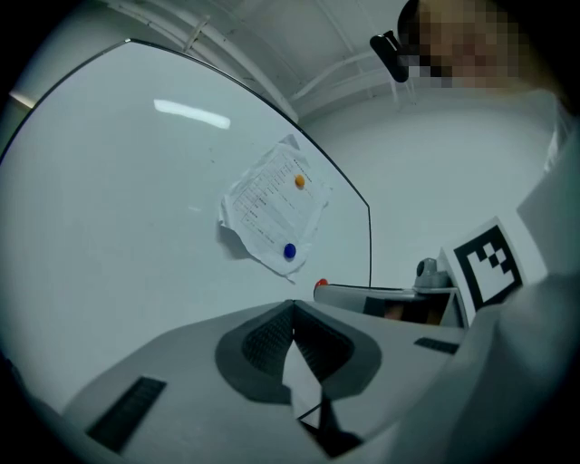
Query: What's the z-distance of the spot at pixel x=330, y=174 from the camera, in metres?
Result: 0.446 metres
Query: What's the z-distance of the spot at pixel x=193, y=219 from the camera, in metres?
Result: 0.165 metres
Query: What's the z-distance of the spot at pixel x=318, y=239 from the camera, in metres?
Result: 0.347 metres
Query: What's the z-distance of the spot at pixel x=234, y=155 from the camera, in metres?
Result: 0.217 metres
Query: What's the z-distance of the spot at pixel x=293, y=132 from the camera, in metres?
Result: 0.344 metres
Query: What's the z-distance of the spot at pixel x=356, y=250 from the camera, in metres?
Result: 0.507 metres
